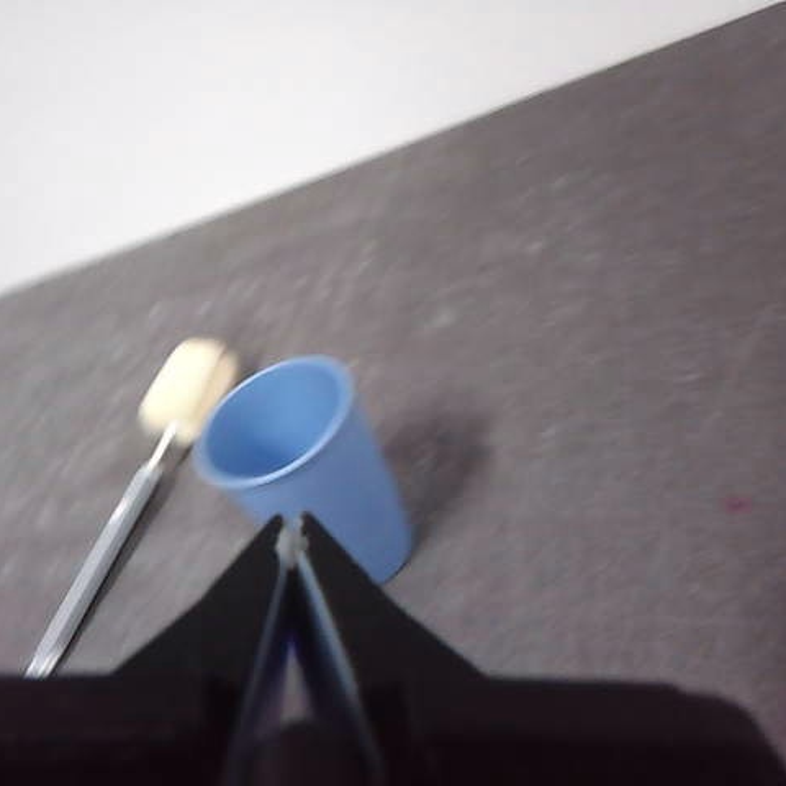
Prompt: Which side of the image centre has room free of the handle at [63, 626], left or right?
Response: right

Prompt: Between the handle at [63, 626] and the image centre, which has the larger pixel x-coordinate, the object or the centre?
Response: the centre

